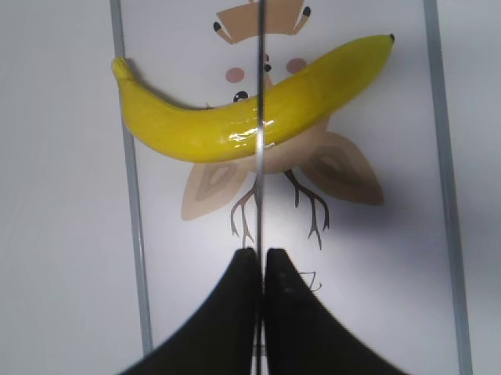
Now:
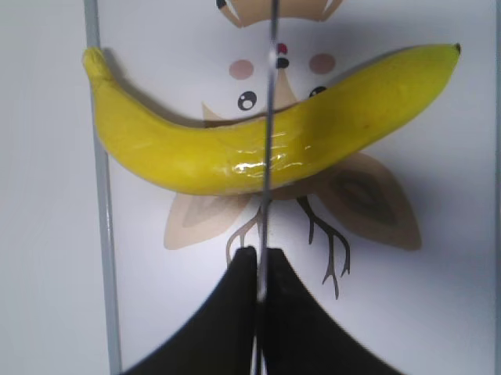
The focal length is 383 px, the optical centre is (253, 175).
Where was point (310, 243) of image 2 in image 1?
[296, 206]
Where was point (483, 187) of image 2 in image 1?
[427, 152]
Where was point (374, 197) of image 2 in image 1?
[344, 165]
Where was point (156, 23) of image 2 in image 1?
[169, 44]
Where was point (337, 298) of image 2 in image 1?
[320, 248]
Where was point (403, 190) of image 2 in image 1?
[366, 158]
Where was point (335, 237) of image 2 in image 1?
[316, 199]
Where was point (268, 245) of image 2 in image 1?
[263, 210]
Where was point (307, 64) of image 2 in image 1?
[285, 67]
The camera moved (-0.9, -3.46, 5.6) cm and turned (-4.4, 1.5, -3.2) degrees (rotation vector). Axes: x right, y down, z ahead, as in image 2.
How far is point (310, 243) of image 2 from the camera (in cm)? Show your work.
In image 1: (296, 206)
Lens distortion: small
Corrected for the turn = (296, 206) rotated by (4.4, -1.5, 3.2) degrees = (285, 179)
Parallax in y = 179 - 243 = -64 px
Pixels from centre = 179 - 175 = 4 px
Depth = (focal length · move down - pixels from centre · move ahead) / parallax = (383 · (-3.46) - 4 · 5.6) / (-64) = (-1325.18 - 22.4) / (-64) = -1347.58 / (-64) = 21.1 cm
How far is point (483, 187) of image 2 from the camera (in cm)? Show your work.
In image 1: (427, 152)
Lens distortion: small
Corrected for the turn = (427, 152) rotated by (4.4, -1.5, 3.2) degrees = (418, 132)
Parallax in x = 418 - 483 = -65 px
Pixels from centre = 418 - 253 = 165 px
Depth = (focal length · move right - pixels from centre · move ahead) / parallax = (383 · (-0.9) - 165 · 5.6) / (-65) = (-344.7 - 924) / (-65) = -1268.7 / (-65) = 19.5 cm
